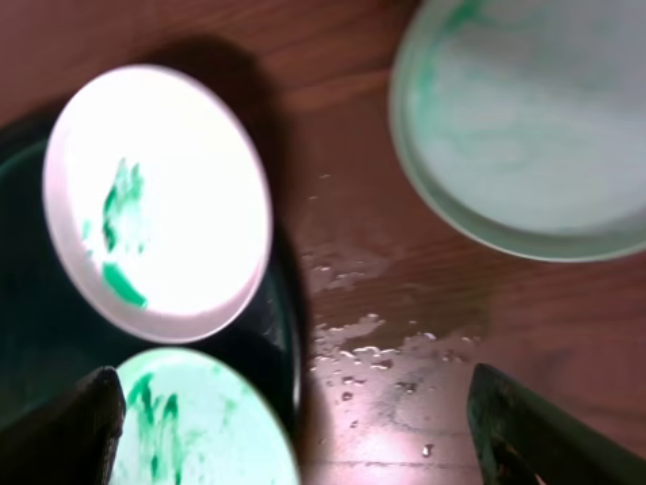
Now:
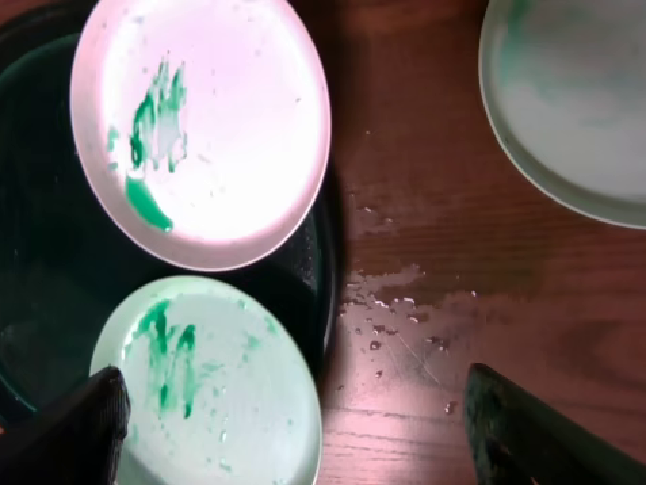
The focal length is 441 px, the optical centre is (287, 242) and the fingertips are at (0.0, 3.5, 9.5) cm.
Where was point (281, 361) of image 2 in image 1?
[257, 421]
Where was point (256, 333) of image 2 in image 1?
[232, 397]
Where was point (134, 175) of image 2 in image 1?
[109, 259]
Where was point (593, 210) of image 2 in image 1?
[522, 249]
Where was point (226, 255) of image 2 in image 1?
[197, 324]
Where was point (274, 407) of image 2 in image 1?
[256, 467]
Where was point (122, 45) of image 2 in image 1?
[85, 149]
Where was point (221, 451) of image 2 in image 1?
out of view
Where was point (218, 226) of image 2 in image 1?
[187, 299]
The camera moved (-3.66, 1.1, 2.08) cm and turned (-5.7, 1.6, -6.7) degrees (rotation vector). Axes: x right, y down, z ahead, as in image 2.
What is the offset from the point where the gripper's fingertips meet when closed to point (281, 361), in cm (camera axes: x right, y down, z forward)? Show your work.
In image 1: (257, 421)
Lens distortion: small
Without the rotation = (257, 421) rotated by (5.7, -1.6, 6.7) degrees = (228, 367)
Parallax in x = 228 - 281 = -53 px
Pixels from centre = 228 - 287 = -59 px
Depth = (focal length · move right - pixels from centre · move ahead) / parallax = (441 · (-3.66) - (-59) · 2.08) / (-53) = (-1614.06 - (-122.72)) / (-53) = -1491.34 / (-53) = 28.1 cm
Right of the camera = (x - centre x) · depth / focal length = (281 - 287) · 28.1 / 441 = -0.4 cm
Down from the camera = (y - centre y) · depth / focal length = (361 - 242) · 28.1 / 441 = 7.6 cm
From the fingertips = (right, down, depth) - fingertips = (-0.4, 7.6, 28.1) - (0.0, 3.5, 9.5) = (-0.4, 4.1, 18.6) cm
Between the fingers? no
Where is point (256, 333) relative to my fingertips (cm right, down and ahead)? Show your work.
In image 1: (232, 397)
Lens distortion: small
Without the rotation = (232, 397) rotated by (5.7, -1.6, 6.7) degrees = (206, 342)
Parallax in x = 206 - 256 = -50 px
Pixels from centre = 206 - 287 = -81 px
Depth = (focal length · move right - pixels from centre · move ahead) / parallax = (441 · (-3.66) - (-81) · 2.08) / (-50) = (-1614.06 - (-168.48)) / (-50) = -1445.58 / (-50) = 28.9 cm
Right of the camera = (x - centre x) · depth / focal length = (256 - 287) · 28.9 / 441 = -2.0 cm
Down from the camera = (y - centre y) · depth / focal length = (333 - 242) · 28.9 / 441 = 6.0 cm
From the fingertips = (right, down, depth) - fingertips = (-2.0, 6.0, 28.9) - (0.0, 3.5, 9.5) = (-2.0, 2.5, 19.4) cm
Between the fingers? no
